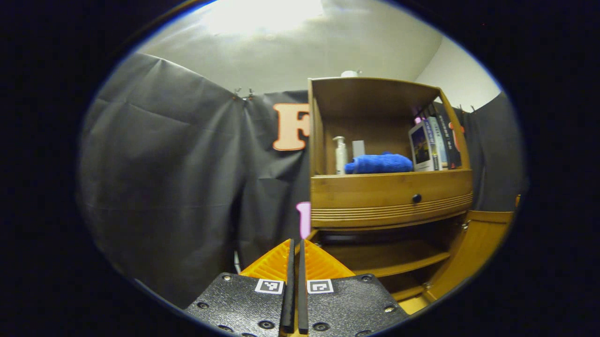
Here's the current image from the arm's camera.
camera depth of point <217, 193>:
55.9 cm
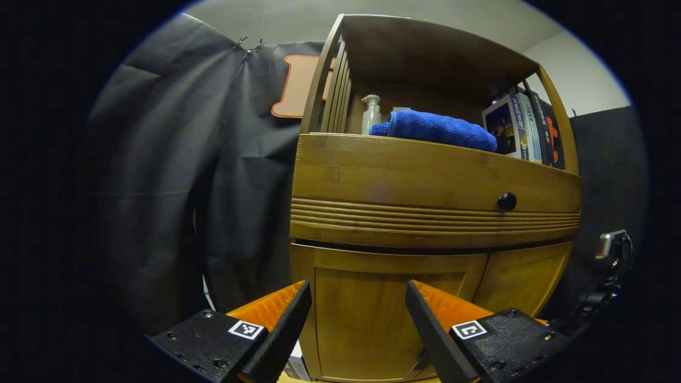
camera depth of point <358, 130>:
62.8 cm
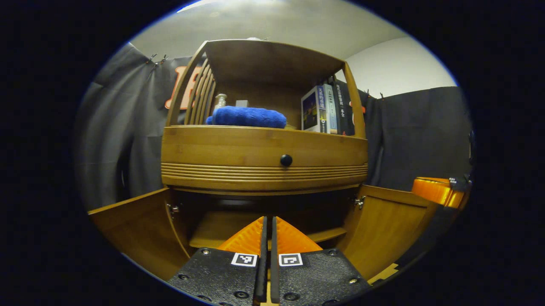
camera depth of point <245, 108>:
31.1 cm
